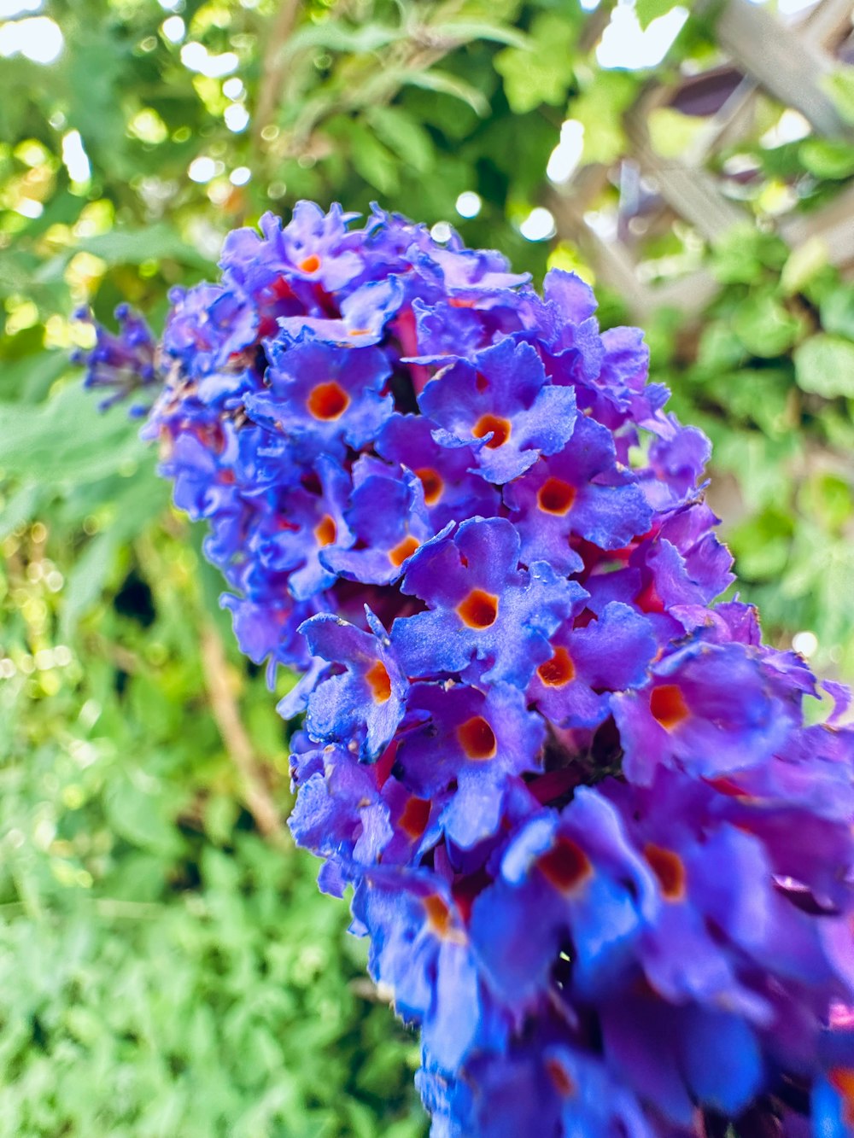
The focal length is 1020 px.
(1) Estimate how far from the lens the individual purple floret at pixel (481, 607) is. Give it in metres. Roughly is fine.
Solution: 0.05 m
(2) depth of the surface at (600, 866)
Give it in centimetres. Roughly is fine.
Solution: 5 cm
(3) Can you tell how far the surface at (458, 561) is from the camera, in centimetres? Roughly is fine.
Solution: 5 cm
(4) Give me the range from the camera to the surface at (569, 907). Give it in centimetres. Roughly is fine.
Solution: 5 cm
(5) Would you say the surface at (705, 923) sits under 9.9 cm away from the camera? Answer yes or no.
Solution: yes
